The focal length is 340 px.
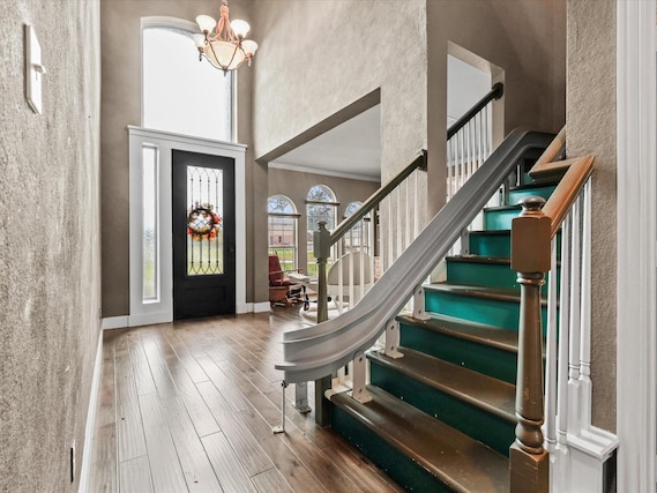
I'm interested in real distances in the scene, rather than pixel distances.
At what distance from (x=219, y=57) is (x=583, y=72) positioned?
3.25m

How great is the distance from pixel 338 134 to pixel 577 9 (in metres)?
4.96

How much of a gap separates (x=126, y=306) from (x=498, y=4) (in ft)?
17.7

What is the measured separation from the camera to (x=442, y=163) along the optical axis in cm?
267

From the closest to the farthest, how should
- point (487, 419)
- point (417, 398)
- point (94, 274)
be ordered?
point (487, 419), point (417, 398), point (94, 274)

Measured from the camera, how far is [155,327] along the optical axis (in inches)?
178

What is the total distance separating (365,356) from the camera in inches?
83.0

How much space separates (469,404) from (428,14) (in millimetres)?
2670

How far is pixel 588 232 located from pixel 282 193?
290 inches

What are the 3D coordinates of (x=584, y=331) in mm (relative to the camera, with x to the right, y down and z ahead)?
(942, 315, 1278)

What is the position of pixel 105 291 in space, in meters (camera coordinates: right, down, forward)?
(-2.92, 0.59, 4.40)

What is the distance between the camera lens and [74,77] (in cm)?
142

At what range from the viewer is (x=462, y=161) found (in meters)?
3.32

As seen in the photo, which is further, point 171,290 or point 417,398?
point 171,290

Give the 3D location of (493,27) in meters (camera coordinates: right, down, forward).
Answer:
(1.49, -1.99, 3.13)

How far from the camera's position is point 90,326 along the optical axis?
7.69ft

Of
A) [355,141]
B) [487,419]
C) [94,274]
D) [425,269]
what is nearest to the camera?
[487,419]

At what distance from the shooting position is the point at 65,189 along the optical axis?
1171mm

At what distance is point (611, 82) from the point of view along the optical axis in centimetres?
126

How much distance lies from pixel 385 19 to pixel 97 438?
371 cm

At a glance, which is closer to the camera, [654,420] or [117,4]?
[654,420]

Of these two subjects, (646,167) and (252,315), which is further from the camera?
(252,315)

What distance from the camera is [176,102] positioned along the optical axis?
5.06 m
